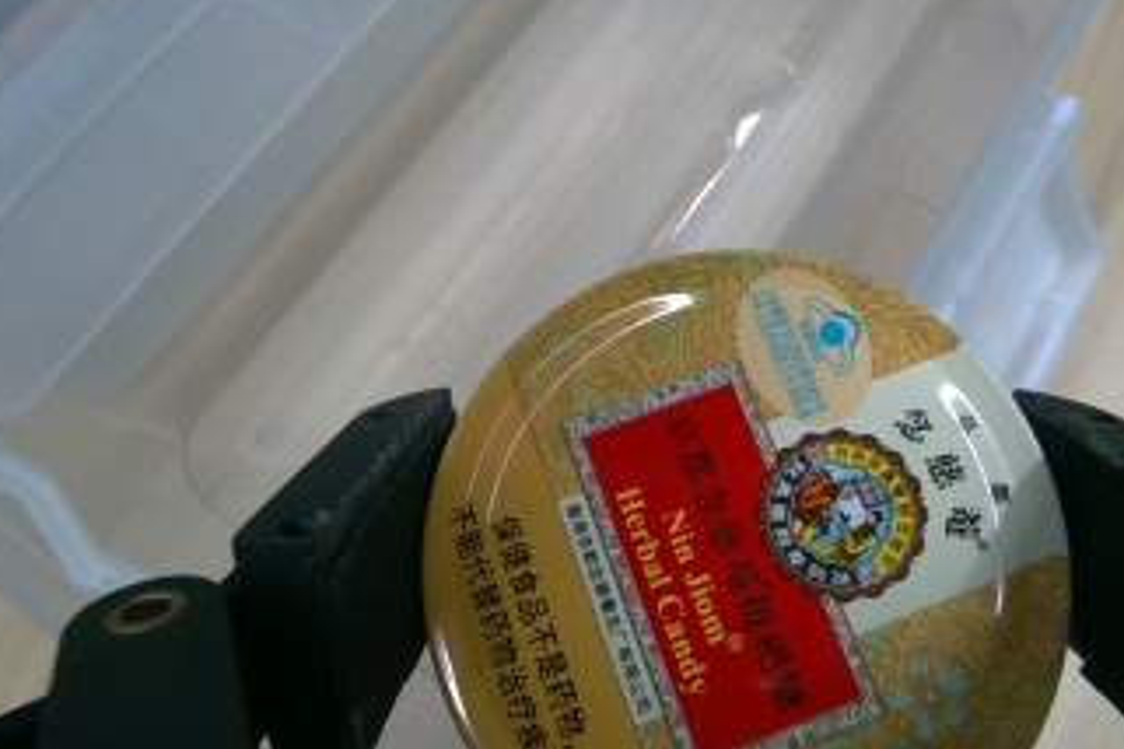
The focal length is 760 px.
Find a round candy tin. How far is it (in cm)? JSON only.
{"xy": [747, 565], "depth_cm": 7.5}
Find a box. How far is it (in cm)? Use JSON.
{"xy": [281, 176], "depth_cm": 28.0}
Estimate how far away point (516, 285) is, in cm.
26.0
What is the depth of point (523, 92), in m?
0.284
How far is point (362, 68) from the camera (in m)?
0.293
